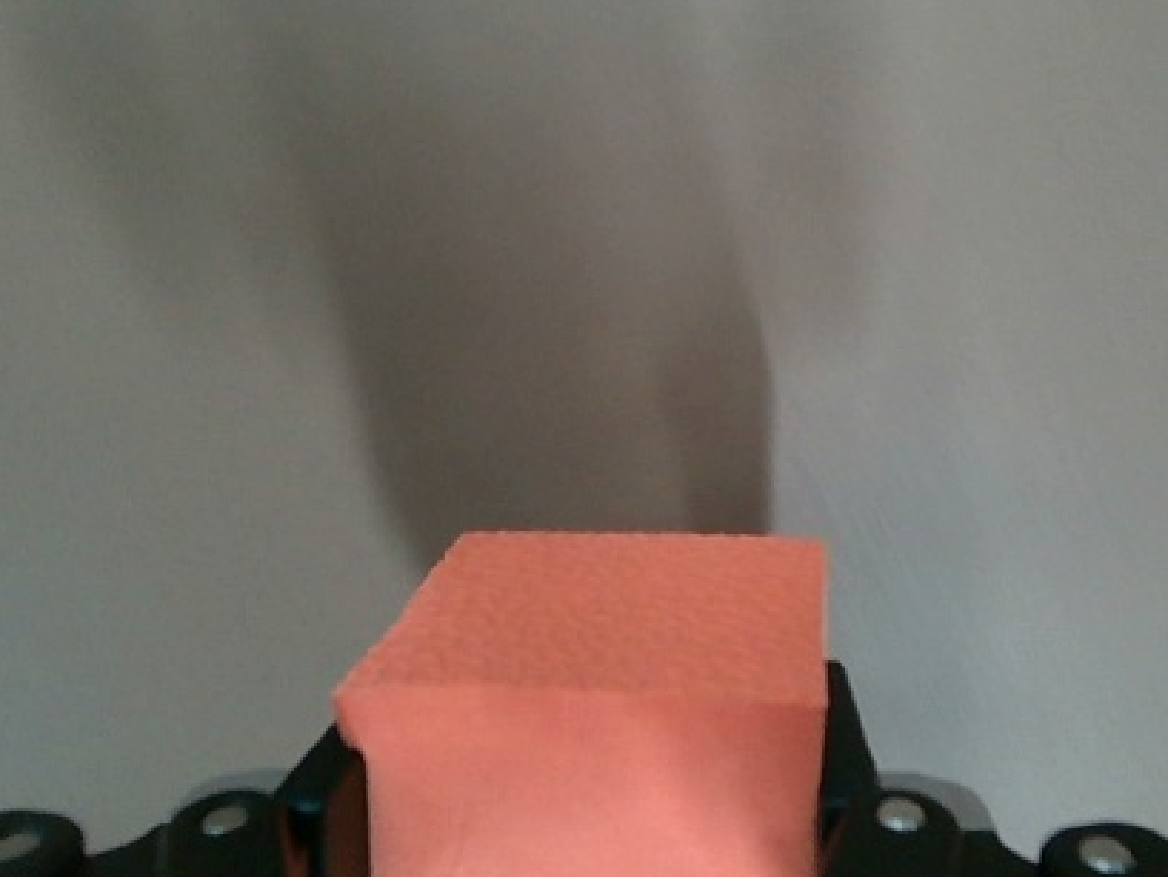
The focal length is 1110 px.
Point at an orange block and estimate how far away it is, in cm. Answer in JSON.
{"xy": [589, 712], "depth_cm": 12.6}
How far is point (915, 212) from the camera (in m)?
0.192
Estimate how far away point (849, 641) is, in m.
0.216
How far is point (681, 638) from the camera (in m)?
0.138
